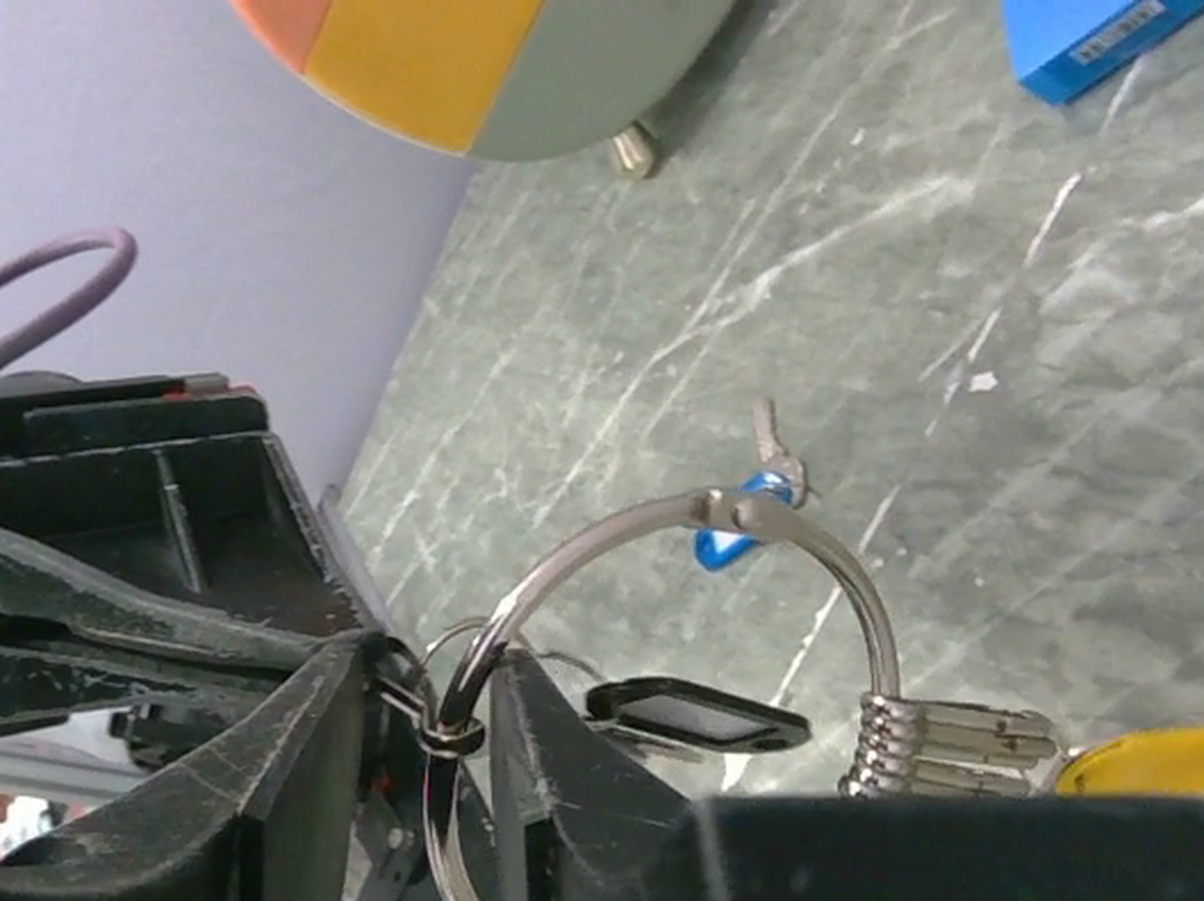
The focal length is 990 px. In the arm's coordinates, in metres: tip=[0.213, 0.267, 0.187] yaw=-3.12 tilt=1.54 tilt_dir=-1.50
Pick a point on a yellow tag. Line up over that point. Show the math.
Yellow tag: at (1193, 761)
Where the gripper would land: (1121, 856)
Error right in the picture ≈ 0.028 m
Error up in the picture ≈ 0.008 m
Picture right, in the arm's axes = (cos(yaw), sin(yaw)) = (cos(-3.12), sin(-3.12)) = (-1.000, -0.022)
Picture up, in the arm's axes = (-sin(yaw), cos(yaw)) = (0.022, -1.000)
Move = error right × picture right + error up × picture up = 0.028 × (-1.000, -0.022) + 0.008 × (0.022, -1.000) = (-0.028, -0.009) m
Target = tip + move = (0.213, 0.267) + (-0.028, -0.009) = (0.185, 0.258) m
Length of the move = √((-0.028)² + (-0.009)²) = 0.029 m
Lined up already (within 0.02 m)? 0.029 ≥ 0.02, so no
